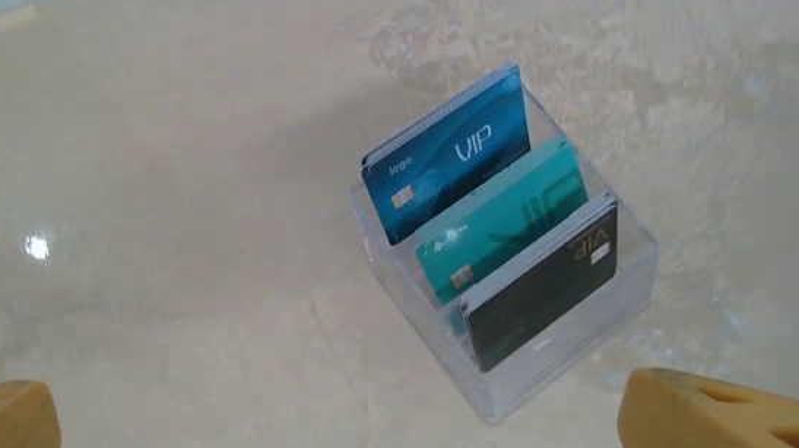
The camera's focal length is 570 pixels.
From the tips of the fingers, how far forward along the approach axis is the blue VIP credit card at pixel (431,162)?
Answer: 174 mm
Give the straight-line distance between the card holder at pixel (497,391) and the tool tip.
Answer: 198 mm
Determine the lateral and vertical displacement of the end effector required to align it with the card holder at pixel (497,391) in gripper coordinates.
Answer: Right 78 mm / down 129 mm
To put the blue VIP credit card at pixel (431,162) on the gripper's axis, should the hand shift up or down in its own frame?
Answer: Down
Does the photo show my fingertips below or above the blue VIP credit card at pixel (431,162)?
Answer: Below
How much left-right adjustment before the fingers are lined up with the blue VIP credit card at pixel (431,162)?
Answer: Right 46 mm
